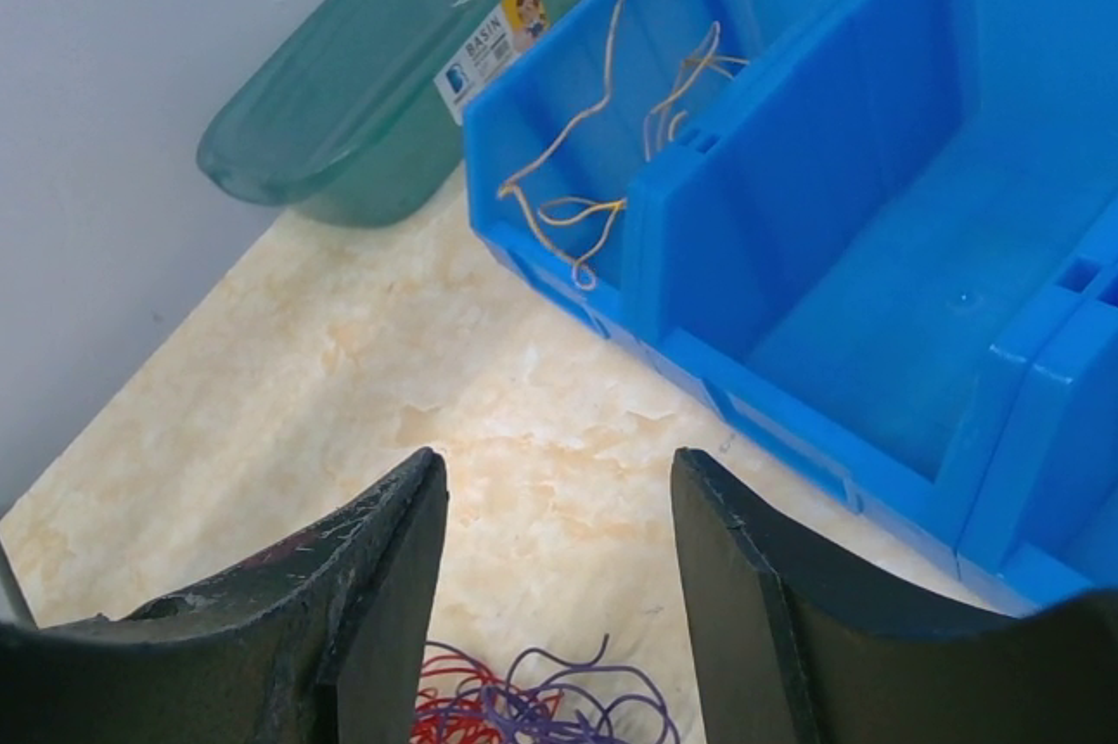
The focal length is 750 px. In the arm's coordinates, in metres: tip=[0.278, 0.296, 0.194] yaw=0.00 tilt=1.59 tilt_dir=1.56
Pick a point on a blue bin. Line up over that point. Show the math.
Blue bin: at (895, 205)
Where the gripper would land: (774, 711)
Gap right in the picture ≈ 0.105 m
Gap up in the picture ≈ 0.221 m
Picture right, in the arm's axes = (cos(yaw), sin(yaw)) = (cos(0.00), sin(0.00)) = (1.000, 0.000)
Picture up, in the arm's axes = (-sin(yaw), cos(yaw)) = (0.000, 1.000)
Move = gap right × picture right + gap up × picture up = 0.105 × (1.000, 0.000) + 0.221 × (0.000, 1.000) = (0.105, 0.221) m
Goal = tip + move = (0.278, 0.296) + (0.105, 0.221) = (0.383, 0.517) m
Length of the move = √(0.105² + 0.221²) = 0.245 m
Lined up before moving (within 0.02 m)? 0.245 ≥ 0.02, so no
